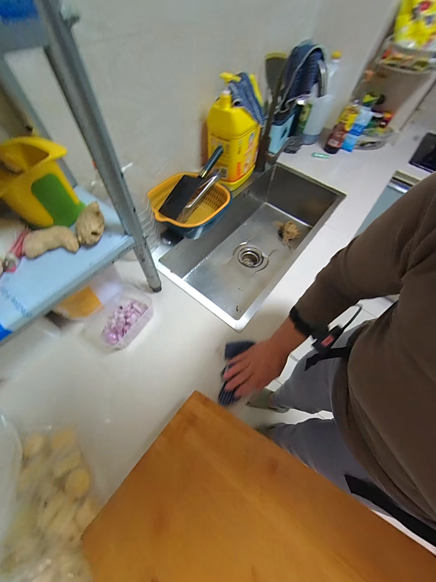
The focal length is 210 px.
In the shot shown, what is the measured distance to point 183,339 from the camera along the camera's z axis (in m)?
0.522

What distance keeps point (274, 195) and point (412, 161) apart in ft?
2.444

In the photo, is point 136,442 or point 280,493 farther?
point 136,442

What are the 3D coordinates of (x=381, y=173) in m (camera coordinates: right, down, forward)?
(1.001, -0.715, 1.261)

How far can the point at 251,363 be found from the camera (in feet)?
1.543

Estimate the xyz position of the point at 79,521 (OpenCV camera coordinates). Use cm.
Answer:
(-22.1, 36.8, 33.0)

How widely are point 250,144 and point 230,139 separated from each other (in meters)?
0.104

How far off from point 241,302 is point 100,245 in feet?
1.763

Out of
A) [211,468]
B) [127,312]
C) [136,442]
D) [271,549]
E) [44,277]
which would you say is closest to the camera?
[271,549]

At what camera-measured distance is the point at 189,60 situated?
573mm

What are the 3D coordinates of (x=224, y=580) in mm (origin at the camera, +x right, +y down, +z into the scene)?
(7, 302, 215)

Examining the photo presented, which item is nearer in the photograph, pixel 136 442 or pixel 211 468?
pixel 211 468

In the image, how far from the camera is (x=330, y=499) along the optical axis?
23.5 centimetres

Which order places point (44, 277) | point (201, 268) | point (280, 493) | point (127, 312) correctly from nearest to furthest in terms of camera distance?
point (280, 493) → point (44, 277) → point (127, 312) → point (201, 268)

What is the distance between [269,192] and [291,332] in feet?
2.780

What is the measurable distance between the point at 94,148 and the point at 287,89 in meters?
0.672

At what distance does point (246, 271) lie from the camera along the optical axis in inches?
34.51

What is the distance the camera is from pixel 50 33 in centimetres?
17.6

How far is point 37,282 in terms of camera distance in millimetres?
330

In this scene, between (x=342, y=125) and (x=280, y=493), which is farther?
(x=342, y=125)

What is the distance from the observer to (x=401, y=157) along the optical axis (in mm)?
1227

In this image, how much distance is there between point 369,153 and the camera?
3.697 feet

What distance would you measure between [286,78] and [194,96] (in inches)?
11.85
